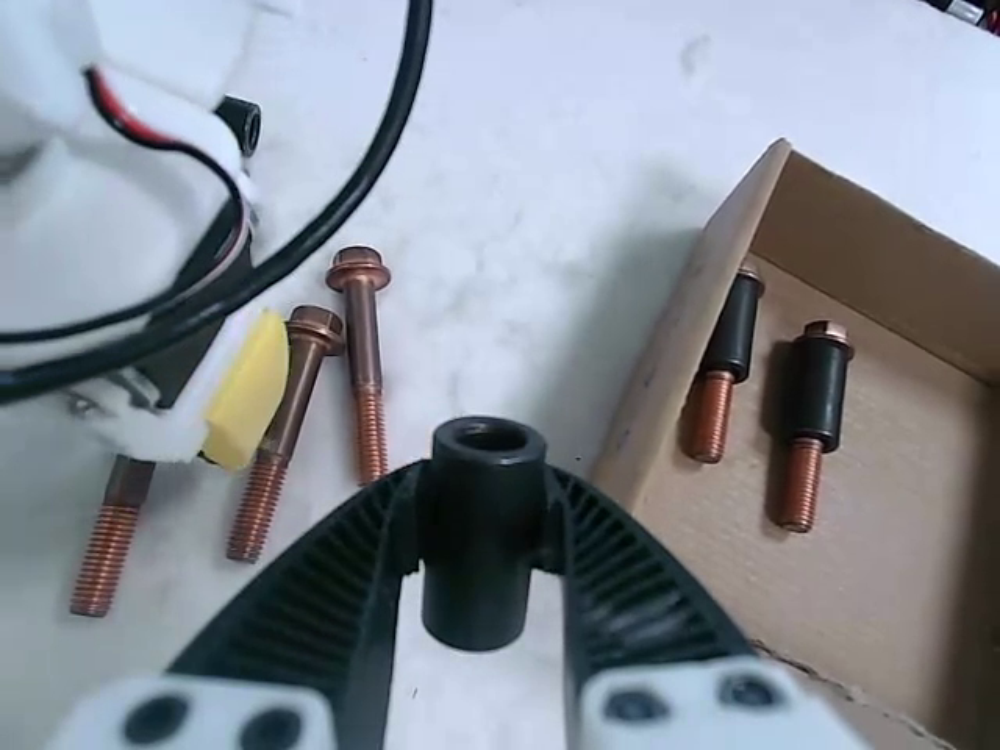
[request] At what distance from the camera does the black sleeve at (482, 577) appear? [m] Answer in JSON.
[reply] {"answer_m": 0.121}
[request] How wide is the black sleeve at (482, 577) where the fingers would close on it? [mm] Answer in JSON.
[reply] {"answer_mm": 22}
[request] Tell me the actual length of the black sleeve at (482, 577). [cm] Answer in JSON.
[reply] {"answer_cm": 4.2}
